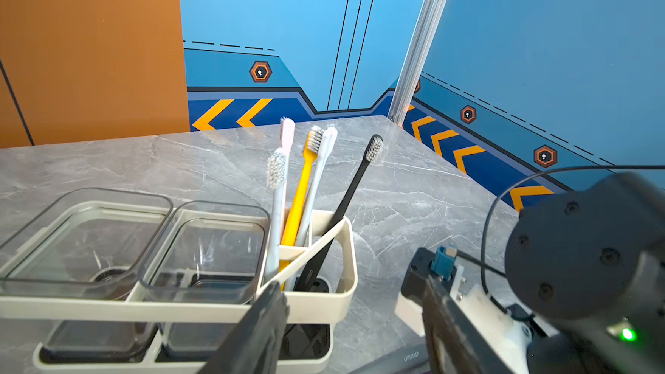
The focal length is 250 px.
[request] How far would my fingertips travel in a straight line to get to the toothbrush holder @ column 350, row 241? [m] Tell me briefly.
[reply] 0.131 metres from the fingertips.
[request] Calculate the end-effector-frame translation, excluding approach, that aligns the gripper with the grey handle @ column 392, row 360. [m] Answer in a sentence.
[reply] Slide 0.038 metres right and 0.208 metres down.
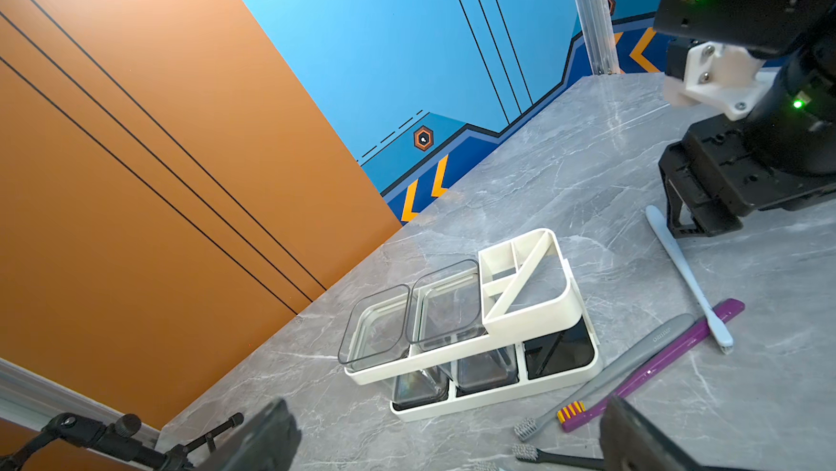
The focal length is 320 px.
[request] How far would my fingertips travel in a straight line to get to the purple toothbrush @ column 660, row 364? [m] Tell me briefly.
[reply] 0.255 metres from the fingertips.
